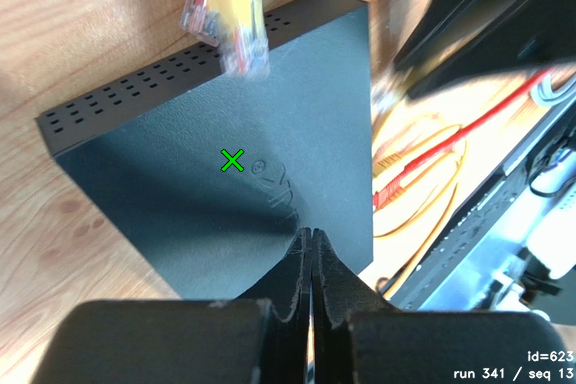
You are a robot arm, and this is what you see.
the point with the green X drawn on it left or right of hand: left
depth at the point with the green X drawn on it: 11 cm
